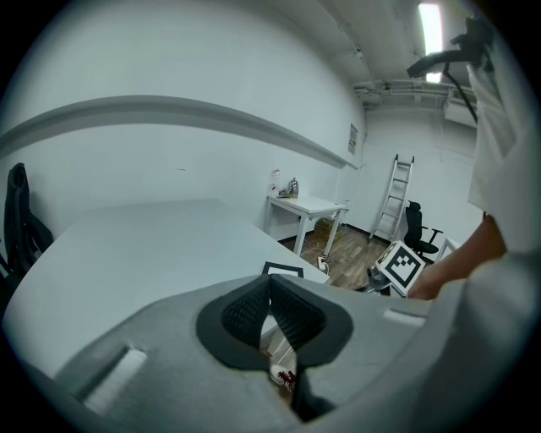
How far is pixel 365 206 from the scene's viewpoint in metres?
2.663

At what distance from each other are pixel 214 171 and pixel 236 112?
52.8cm

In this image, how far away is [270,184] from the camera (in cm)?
142.3

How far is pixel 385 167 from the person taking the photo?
7.132ft

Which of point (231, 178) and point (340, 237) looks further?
point (340, 237)

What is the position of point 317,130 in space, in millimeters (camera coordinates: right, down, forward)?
(600, -1066, 1391)

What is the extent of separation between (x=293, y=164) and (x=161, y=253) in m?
1.557

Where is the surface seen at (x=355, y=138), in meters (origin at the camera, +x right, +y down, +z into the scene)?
(1.755, -1.574, 2.104)

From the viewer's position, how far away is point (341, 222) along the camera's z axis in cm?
296.7

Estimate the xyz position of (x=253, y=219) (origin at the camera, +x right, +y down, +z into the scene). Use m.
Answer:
(-0.192, 0.054, 1.441)

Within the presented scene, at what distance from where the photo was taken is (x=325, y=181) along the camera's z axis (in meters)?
2.054

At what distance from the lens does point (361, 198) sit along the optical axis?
2.715m

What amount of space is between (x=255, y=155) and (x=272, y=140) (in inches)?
10.39

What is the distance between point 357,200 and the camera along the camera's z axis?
2783mm

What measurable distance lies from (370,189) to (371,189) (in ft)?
0.068

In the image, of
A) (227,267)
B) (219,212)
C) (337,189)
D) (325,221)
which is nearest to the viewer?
(227,267)

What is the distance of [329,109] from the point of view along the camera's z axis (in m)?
1.396

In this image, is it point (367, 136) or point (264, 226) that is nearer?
point (264, 226)

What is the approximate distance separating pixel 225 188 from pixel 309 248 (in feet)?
4.957

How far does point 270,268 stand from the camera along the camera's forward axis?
35.4 centimetres

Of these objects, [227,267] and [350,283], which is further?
[350,283]

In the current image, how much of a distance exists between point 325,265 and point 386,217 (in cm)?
210.8

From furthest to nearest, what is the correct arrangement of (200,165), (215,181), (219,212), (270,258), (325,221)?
(325,221) → (215,181) → (200,165) → (219,212) → (270,258)
